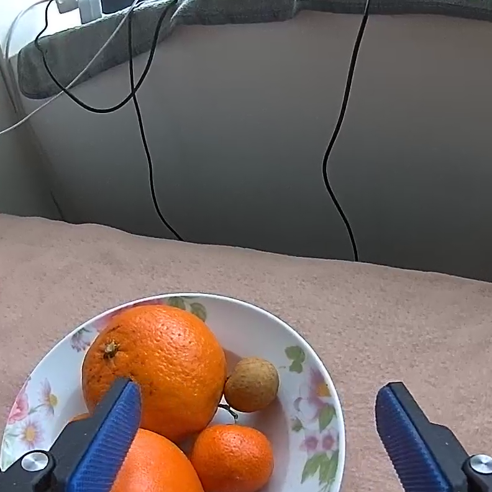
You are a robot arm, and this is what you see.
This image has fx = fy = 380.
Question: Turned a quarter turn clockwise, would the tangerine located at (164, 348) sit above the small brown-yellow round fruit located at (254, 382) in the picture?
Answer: yes

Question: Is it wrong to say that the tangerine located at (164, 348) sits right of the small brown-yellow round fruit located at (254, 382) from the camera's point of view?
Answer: yes

